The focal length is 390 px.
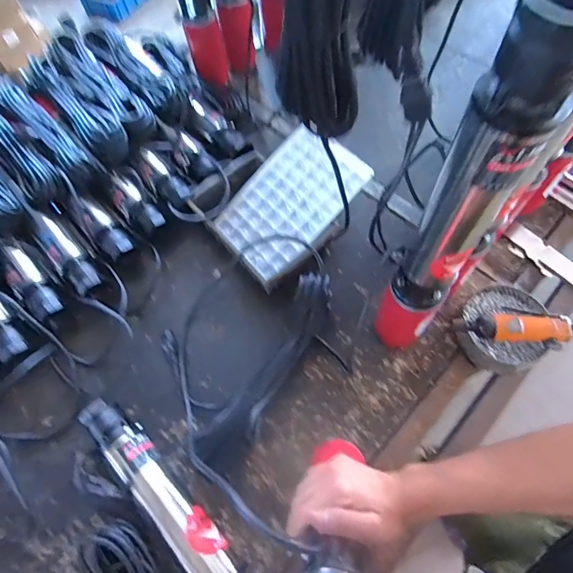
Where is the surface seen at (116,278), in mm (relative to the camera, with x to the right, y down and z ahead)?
(-310, -16, 723)

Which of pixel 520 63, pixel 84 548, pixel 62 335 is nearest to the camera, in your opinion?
pixel 520 63

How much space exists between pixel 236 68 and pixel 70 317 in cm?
70.8

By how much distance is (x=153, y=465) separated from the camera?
0.567 m

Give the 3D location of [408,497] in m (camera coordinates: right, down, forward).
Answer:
(0.130, 0.223, 0.422)

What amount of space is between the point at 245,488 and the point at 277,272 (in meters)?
0.344

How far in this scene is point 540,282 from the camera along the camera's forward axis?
73.7cm

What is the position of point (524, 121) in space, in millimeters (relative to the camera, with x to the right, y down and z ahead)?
(160, -110, 261)

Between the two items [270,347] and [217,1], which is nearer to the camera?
[270,347]

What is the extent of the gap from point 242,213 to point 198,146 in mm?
182

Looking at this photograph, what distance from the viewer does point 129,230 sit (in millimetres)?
773

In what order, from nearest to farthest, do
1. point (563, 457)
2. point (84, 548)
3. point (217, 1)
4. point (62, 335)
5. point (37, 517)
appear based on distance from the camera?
point (563, 457), point (84, 548), point (37, 517), point (62, 335), point (217, 1)

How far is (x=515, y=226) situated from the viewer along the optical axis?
0.769 m

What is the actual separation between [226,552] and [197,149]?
70.4cm

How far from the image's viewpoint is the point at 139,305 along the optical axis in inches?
28.68

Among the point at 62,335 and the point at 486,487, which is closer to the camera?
the point at 486,487

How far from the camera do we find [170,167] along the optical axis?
0.807 meters

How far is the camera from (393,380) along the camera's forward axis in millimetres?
655

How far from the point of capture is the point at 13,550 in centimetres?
57.1

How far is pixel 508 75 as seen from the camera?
24.6cm

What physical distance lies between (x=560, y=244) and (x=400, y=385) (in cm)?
46.6

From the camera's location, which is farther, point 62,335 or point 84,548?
point 62,335

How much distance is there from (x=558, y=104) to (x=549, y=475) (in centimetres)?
32.7
